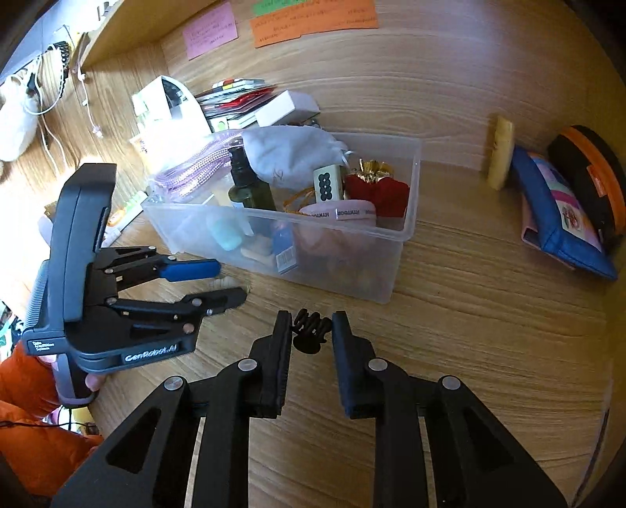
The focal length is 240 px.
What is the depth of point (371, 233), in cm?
12.2
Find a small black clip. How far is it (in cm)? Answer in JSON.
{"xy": [310, 332], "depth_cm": 11.9}
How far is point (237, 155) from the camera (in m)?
0.195
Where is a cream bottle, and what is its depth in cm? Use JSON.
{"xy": [500, 152], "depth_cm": 21.0}
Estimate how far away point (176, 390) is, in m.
0.060
